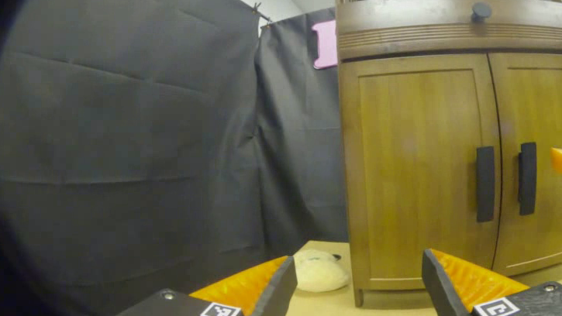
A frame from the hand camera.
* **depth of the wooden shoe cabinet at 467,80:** 29 centimetres.
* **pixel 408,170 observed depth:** 35 centimetres.
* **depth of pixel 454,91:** 30 centimetres.
